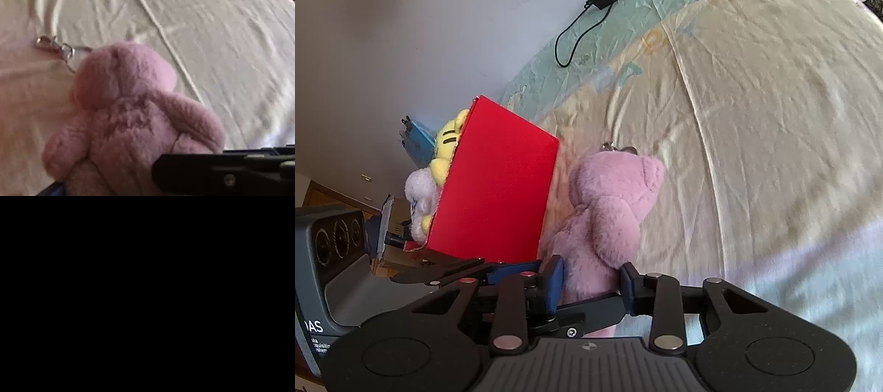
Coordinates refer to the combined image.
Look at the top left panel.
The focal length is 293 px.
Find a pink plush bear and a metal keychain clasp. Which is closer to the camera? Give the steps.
Pink plush bear: pixel (125, 119), depth ≈ 14.5 cm
Metal keychain clasp: pixel (51, 44), depth ≈ 23.4 cm
Comparison: 14.5 < 23.4
Closer: pink plush bear
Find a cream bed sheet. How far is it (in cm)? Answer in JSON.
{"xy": [220, 28], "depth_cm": 27.8}
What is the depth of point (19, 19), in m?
0.238
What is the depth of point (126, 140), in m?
0.136
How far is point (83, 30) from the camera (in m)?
0.245
